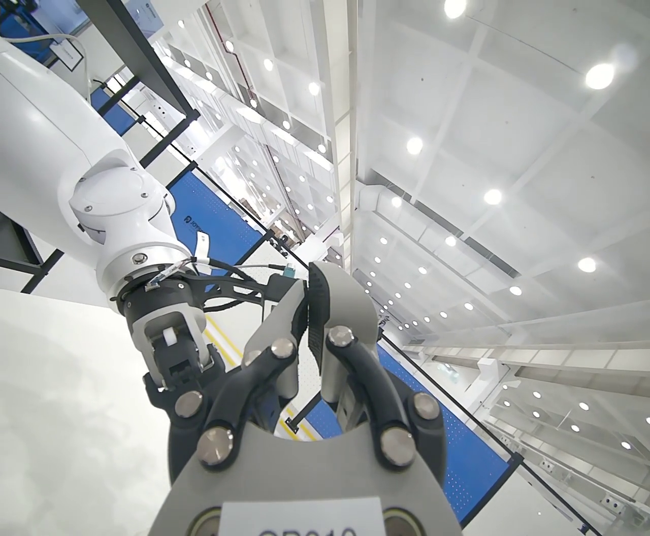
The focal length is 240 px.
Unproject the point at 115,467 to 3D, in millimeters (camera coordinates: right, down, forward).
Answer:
(-242, 237, 277)

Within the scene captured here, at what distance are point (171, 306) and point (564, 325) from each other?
193.14 inches

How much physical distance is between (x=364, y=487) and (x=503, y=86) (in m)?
3.084

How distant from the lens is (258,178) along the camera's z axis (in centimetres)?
601.2

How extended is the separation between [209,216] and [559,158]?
3304 mm

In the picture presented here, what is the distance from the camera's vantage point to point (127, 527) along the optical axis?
234 millimetres

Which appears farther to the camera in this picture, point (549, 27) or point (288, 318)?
point (549, 27)

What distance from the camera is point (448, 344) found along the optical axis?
6137 mm

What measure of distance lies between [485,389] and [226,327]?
5.134 m

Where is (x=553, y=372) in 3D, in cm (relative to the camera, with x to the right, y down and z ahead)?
(395.5, 174.8, 389.4)

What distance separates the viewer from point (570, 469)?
156.40 inches

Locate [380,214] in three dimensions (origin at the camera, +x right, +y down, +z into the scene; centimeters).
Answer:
(119.8, -101.9, 475.8)

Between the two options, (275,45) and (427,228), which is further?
(427,228)

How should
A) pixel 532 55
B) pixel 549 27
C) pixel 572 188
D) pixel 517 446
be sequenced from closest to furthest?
1. pixel 549 27
2. pixel 532 55
3. pixel 572 188
4. pixel 517 446

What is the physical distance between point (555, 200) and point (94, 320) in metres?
3.567

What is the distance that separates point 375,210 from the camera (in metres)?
4.776

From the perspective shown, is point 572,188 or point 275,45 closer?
point 572,188

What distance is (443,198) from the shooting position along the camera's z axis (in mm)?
3456

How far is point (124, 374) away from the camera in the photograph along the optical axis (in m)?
0.404

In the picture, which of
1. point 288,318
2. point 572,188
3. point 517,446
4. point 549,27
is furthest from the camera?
point 517,446

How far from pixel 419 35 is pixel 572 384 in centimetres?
517.3

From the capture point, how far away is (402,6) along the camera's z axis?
209.9 centimetres

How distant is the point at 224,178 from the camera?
5.621 metres
